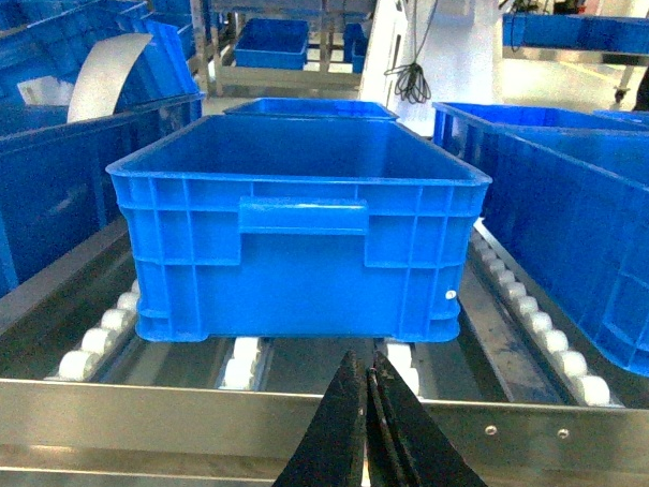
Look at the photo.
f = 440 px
nearer to lens (point (x=113, y=156) / point (x=411, y=461)) - Point (x=411, y=461).
farther from camera (point (x=545, y=299) vs point (x=131, y=46)) - Point (x=131, y=46).
point (x=355, y=295) distance to camera - 0.399 meters.
d(point (x=411, y=461), point (x=131, y=46)) - 0.751 meters.
measured distance point (x=545, y=299) to point (x=113, y=156) - 0.656 meters.
point (x=247, y=271) depth estimate - 0.384 meters.
point (x=357, y=296) / point (x=247, y=271) distance - 0.103 meters.
